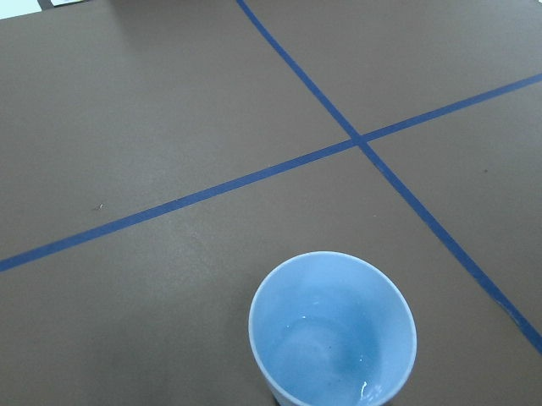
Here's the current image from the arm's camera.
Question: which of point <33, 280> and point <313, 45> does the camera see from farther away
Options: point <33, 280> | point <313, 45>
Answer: point <313, 45>

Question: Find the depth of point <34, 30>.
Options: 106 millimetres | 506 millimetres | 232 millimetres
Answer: 506 millimetres

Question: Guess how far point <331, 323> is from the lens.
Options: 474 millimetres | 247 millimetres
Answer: 247 millimetres

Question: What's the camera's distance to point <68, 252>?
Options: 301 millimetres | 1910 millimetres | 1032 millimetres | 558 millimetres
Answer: 301 millimetres

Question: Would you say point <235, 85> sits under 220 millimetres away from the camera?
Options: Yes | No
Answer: No

